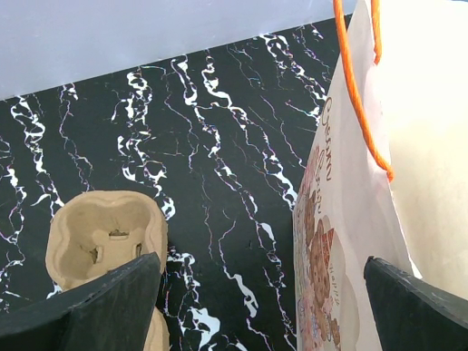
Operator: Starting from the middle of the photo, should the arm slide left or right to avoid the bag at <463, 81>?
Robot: left
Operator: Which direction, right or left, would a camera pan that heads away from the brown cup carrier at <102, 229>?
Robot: right
